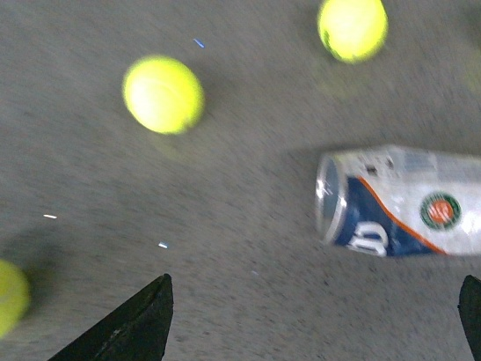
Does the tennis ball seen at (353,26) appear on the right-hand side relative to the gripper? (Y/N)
Y
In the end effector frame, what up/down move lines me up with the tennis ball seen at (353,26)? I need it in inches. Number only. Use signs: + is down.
-2.4
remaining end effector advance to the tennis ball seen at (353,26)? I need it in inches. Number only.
10.8
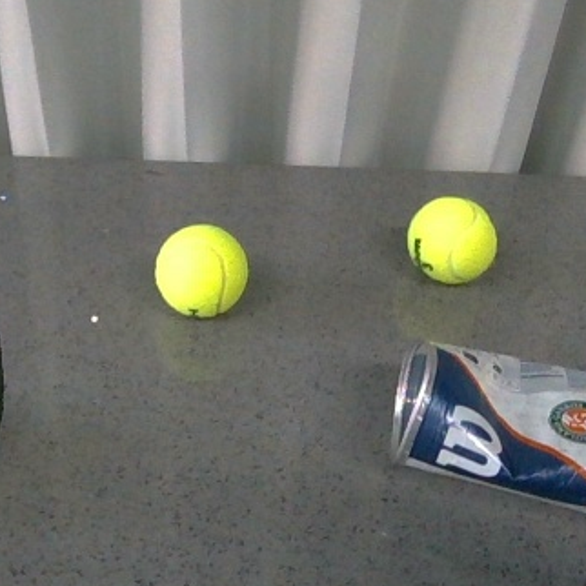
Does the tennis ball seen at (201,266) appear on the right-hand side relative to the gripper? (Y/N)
N
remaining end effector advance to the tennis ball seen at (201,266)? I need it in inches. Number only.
13.4
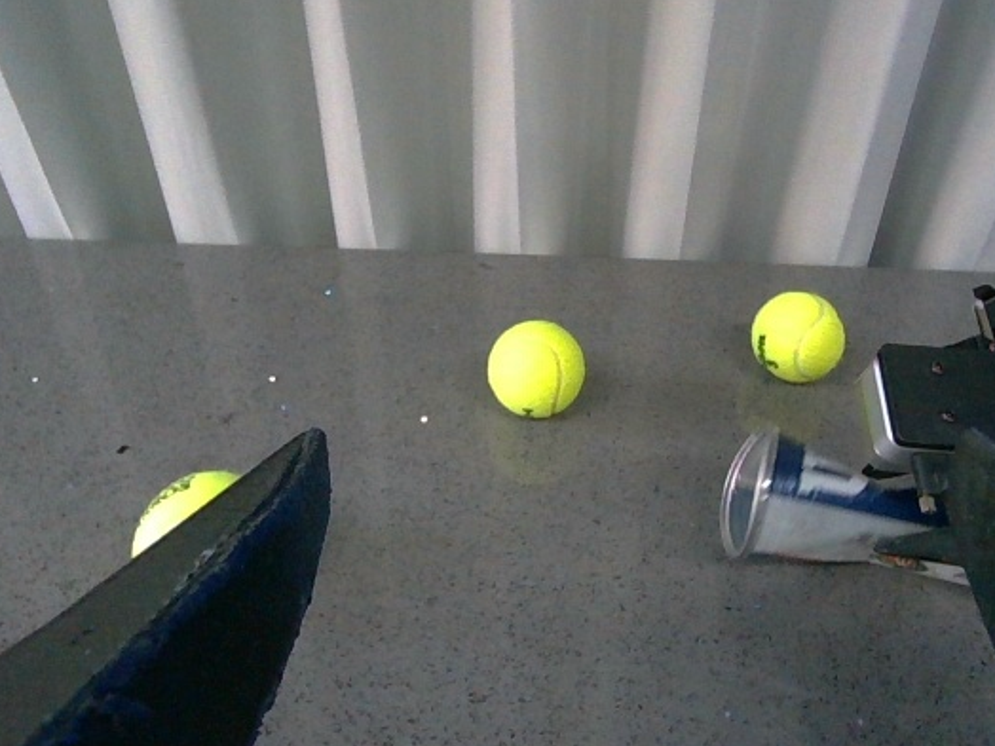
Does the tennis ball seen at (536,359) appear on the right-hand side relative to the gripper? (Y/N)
N
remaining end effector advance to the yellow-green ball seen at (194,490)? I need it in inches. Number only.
8.1
